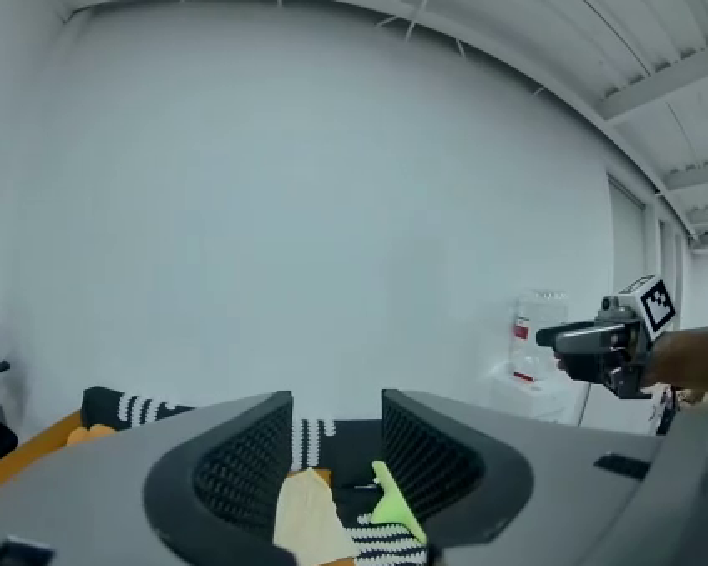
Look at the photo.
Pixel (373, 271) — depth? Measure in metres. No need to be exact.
1.08 metres
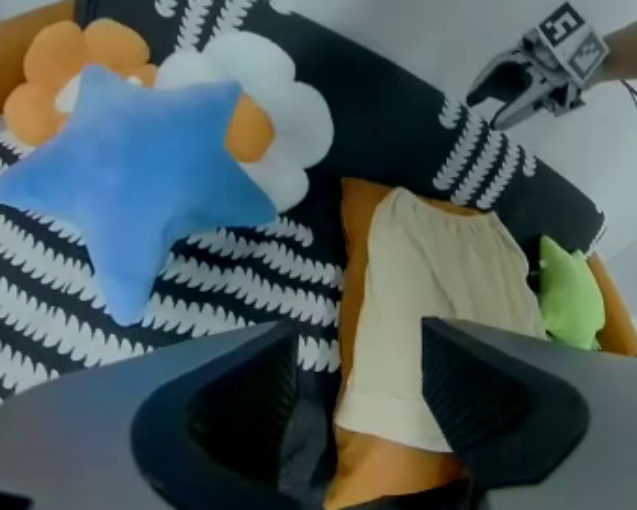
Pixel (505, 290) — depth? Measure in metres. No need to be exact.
0.43 metres
